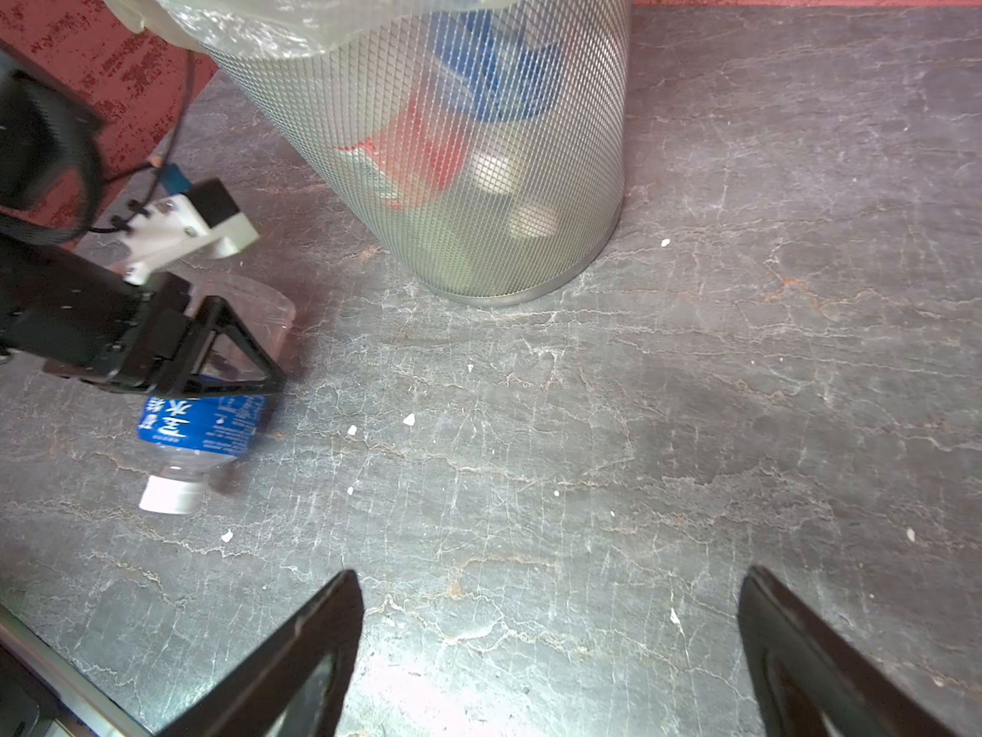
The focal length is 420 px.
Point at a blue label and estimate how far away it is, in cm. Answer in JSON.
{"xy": [214, 423], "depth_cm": 30.0}
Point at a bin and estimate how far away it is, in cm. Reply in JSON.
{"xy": [451, 109], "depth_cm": 18.7}
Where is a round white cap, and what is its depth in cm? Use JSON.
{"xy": [169, 497], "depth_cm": 27.9}
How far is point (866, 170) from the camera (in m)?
0.32
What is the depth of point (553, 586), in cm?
25.9
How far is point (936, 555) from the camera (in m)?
0.23
